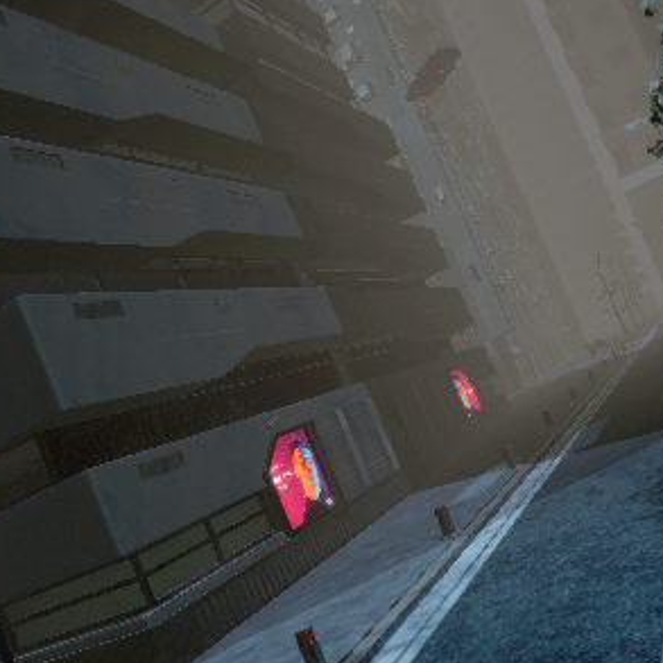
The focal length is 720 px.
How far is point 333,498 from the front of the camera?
1681cm

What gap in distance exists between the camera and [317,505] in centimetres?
1633

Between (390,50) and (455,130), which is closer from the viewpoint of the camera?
(390,50)

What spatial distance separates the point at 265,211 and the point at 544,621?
15.0m

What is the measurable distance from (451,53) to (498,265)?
2109 cm

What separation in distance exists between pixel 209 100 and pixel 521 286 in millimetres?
49256

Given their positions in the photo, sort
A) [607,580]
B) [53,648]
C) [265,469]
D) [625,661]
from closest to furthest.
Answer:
[625,661], [607,580], [53,648], [265,469]

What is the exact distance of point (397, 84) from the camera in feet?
169

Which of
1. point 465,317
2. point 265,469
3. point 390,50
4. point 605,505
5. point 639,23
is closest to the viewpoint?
point 605,505

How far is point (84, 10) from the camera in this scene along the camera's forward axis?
17863 mm

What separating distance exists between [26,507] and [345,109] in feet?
75.1

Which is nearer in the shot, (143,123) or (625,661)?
(625,661)

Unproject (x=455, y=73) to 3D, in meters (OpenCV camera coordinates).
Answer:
(13.65, -27.45, 79.10)

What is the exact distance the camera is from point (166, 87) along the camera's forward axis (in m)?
18.5

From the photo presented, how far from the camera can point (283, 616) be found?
11.9m

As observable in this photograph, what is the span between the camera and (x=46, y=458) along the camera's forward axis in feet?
41.3

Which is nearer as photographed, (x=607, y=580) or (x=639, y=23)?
(x=607, y=580)

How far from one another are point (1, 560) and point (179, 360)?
186 inches

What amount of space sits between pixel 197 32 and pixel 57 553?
15136 mm

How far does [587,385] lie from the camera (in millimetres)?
31026

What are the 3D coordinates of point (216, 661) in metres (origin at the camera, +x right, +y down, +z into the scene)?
(-1.73, 5.06, 10.84)

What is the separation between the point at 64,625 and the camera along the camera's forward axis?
12.9 meters

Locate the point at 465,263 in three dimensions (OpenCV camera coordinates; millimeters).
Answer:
(9380, -4563, 49988)
